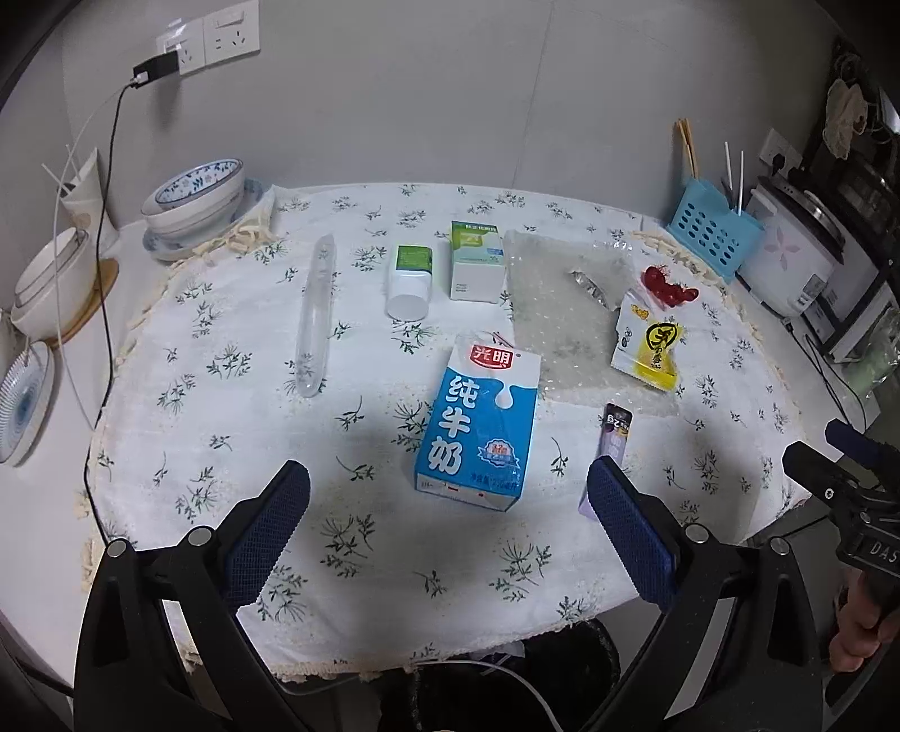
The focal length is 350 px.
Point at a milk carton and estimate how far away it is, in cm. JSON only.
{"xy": [473, 453], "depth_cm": 20.0}
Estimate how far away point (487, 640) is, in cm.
17.3
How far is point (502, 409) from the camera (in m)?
0.220
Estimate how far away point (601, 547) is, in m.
0.207
